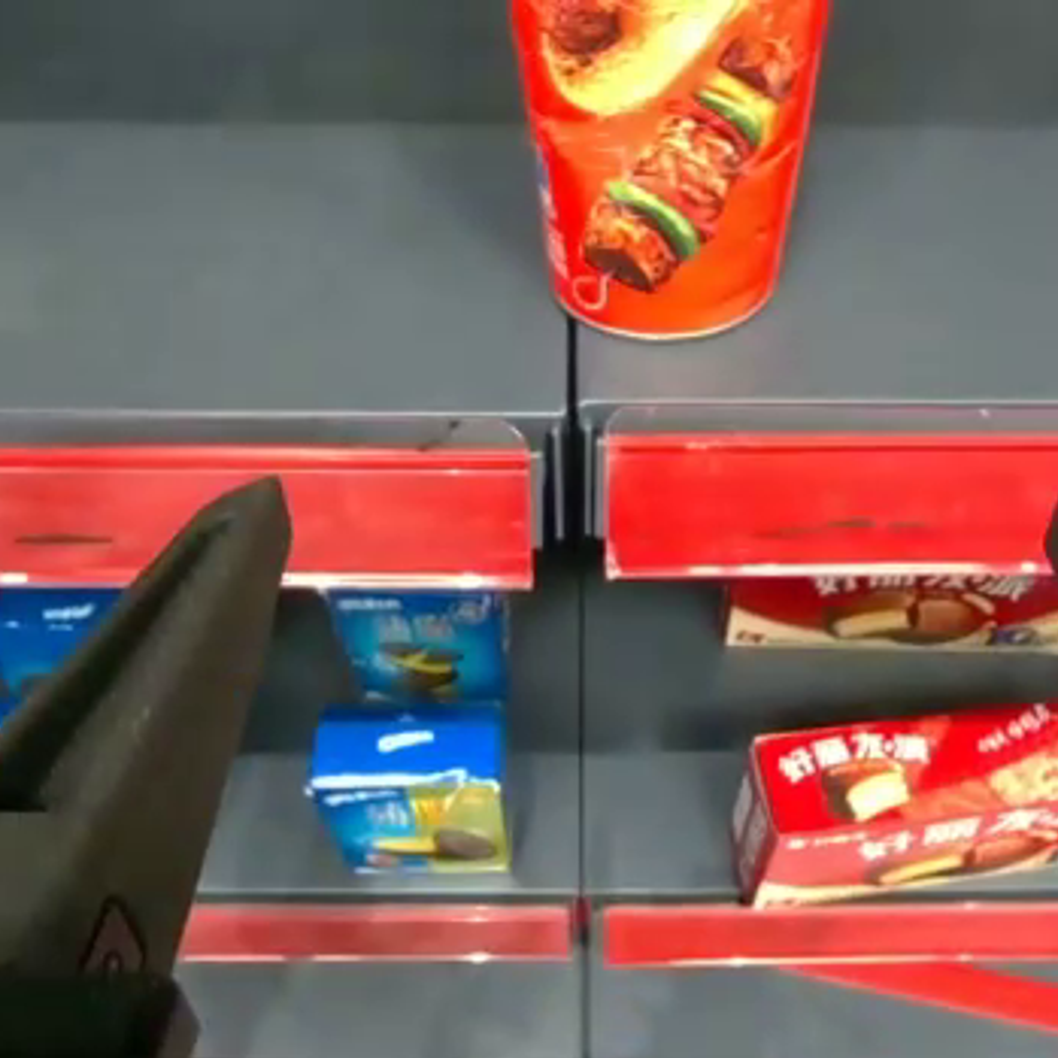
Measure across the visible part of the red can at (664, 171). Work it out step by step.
Actual size ≈ 6.3 cm
Edge pixels: (541, 171), (801, 171)
Size in the image = 801 − 541 = 260 px
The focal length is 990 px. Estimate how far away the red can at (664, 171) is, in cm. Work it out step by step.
Distance from the camera = focal length × actual size / size in the image = 990 × 6.3 / 260 = 24.0 cm
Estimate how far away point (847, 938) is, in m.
0.53
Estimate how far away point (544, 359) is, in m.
0.26
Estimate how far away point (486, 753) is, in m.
0.46
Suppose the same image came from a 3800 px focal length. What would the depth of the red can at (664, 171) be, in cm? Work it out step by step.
Distance from the camera = focal length × actual size / size in the image = 3800 × 6.3 / 260 = 92.1 cm
